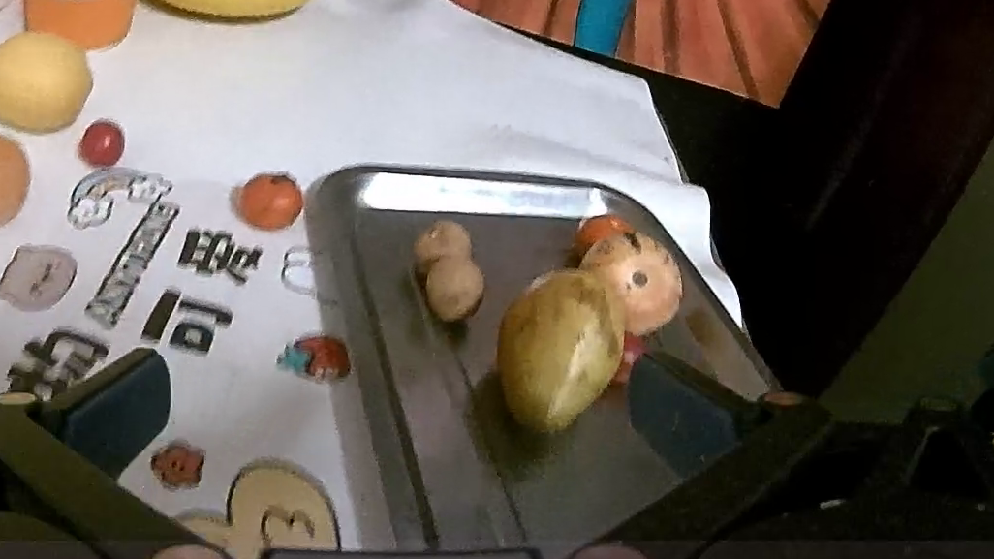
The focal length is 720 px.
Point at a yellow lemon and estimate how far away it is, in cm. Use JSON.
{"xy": [35, 82], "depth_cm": 34.3}
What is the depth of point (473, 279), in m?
0.322
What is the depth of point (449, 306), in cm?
32.0
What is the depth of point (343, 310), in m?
0.302
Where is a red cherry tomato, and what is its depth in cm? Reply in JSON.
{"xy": [100, 142], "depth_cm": 35.1}
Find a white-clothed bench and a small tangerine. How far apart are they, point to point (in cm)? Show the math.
White-clothed bench: at (413, 92), depth ≈ 52.1 cm
Small tangerine: at (269, 201), depth ≈ 34.5 cm
Difference across the image ≈ 10.4 cm
Depth difference = 52.1 - 34.5 = 17.6 cm
Total distance = √(difference across the image² + depth difference²) = √(10.4² + 17.6²) = 20.4 cm
